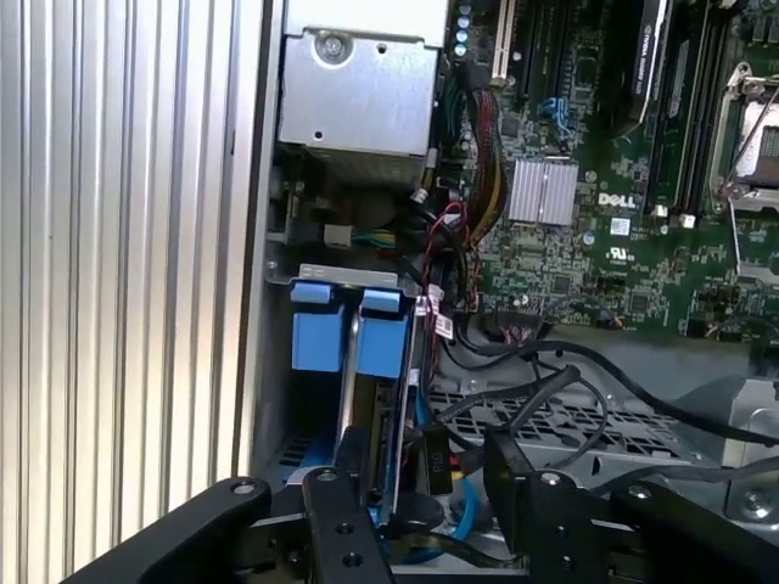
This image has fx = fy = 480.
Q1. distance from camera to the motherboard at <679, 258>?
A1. 34.4 cm

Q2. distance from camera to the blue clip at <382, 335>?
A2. 21.8 cm

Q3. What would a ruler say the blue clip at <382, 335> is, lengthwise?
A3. 4.0 cm

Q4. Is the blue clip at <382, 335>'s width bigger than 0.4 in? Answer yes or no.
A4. Yes

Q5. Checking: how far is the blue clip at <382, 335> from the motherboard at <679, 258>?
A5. 25.1 cm

